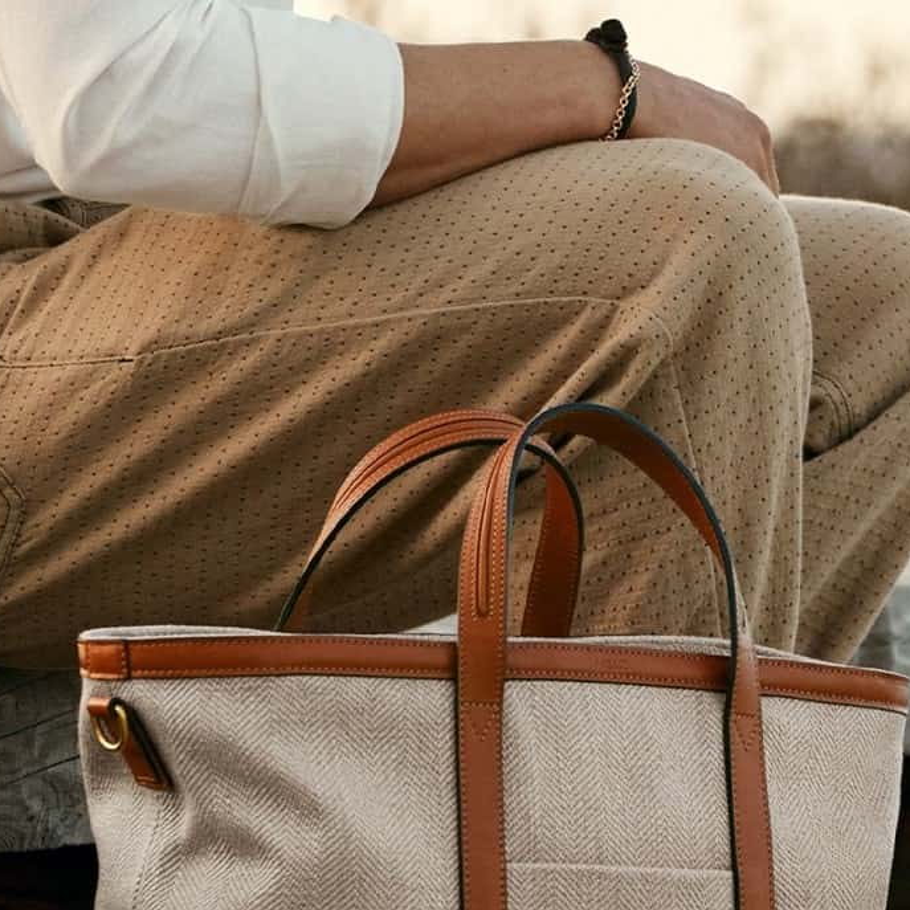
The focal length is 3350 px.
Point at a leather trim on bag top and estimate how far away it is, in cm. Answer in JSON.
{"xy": [522, 661], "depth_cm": 165.5}
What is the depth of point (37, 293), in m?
1.93
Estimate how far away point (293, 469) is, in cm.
189.3
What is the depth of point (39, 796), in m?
2.03
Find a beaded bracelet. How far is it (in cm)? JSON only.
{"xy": [625, 70], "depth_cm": 193.7}
